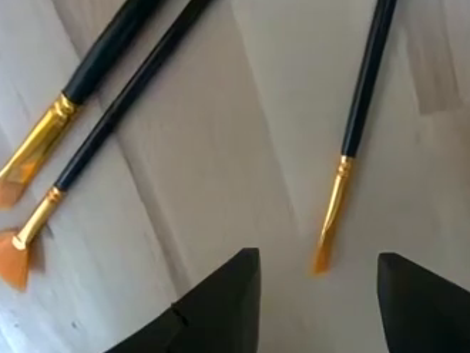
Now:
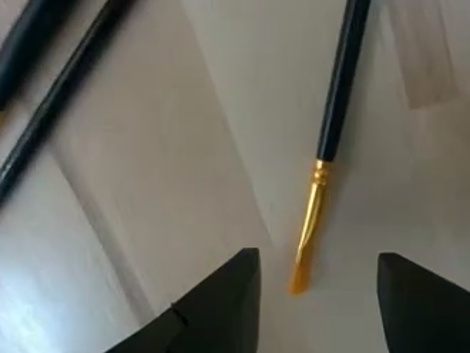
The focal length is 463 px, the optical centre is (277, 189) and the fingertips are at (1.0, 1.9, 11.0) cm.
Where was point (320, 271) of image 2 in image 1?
[339, 253]
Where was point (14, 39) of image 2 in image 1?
[98, 47]
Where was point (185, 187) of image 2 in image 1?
[227, 177]
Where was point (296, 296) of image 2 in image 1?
[318, 275]
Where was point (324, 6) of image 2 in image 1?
[351, 28]
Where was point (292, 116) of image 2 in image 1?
[322, 117]
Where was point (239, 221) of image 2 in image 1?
[270, 209]
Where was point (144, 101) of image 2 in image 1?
[198, 104]
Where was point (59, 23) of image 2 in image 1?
[134, 37]
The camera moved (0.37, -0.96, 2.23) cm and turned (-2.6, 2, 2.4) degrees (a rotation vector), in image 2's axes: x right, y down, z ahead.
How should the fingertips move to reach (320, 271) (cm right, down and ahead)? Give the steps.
In image 1: (339, 253)
Lens distortion: small
With the camera's turn undone = (339, 253) rotated by (2.6, -2, -2.4) degrees = (325, 229)
Shift in y = 229 − 271 = -42 px
Pixels from centre = 229 − 189 = 40 px
Depth = (focal length × move down − pixels from centre × move ahead) / shift = (463 × (-0.96) − 40 × 2.23) / (-42) = (-444.48 − 89.2) / (-42) = -533.68 / (-42) = 12.7 cm
Right of the camera = (x − centre x) × depth / focal length = (320 − 277) × 12.7 / 463 = 1.2 cm
Down from the camera = (y − centre y) × depth / focal length = (271 − 189) × 12.7 / 463 = 2.2 cm
From the fingertips = (right, down, depth) − fingertips = (1.2, 2.2, 12.7) − (1.0, 1.9, 11.0) = (0.2, 0.3, 1.7) cm
Is that point where the fingertips would close? no
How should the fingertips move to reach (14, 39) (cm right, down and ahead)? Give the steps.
In image 1: (98, 47)
Lens distortion: small
With the camera's turn undone = (98, 47) rotated by (2.6, -2, -2.4) degrees = (70, 30)
Shift in x = 70 − 14 = 56 px
Pixels from centre = 70 − 277 = -207 px
Depth = (focal length × move right − pixels from centre × move ahead) / shift = (463 × 0.37 − (-207) × 2.23) / 56 = (171.31 − (-461.61)) / 56 = 632.92 / 56 = 11.3 cm
Right of the camera = (x − centre x) × depth / focal length = (14 − 277) × 11.3 / 463 = -6.4 cm
Down from the camera = (y − centre y) × depth / focal length = (39 − 189) × 11.3 / 463 = -3.7 cm
From the fingertips = (right, down, depth) − fingertips = (-6.4, -3.7, 11.3) − (1.0, 1.9, 11.0) = (-7.4, -5.6, 0.3) cm
Is that point where the fingertips would close? no
